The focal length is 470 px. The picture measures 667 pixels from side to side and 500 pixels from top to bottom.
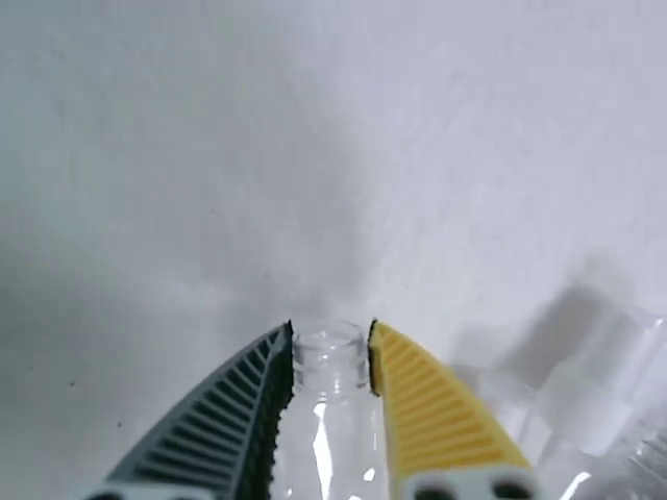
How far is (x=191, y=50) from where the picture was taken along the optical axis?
0.395 feet

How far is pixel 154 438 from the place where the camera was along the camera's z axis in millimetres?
87

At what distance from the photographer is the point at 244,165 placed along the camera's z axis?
5.12 inches

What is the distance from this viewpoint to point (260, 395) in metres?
0.099

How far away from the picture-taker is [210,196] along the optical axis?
0.436 feet

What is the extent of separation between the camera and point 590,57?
0.127m

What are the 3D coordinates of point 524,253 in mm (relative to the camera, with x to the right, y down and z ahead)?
(62, 3, 145)

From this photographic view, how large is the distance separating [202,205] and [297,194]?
2.7 centimetres

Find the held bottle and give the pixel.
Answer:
(328, 439)

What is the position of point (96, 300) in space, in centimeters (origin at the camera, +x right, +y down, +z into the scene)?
(-6.7, 1.7, 14.2)

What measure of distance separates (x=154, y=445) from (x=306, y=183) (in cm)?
7.5

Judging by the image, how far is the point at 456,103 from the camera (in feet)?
0.424

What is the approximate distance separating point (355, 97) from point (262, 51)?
0.087 ft

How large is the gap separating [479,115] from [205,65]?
0.074 m

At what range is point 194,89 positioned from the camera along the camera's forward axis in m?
0.123
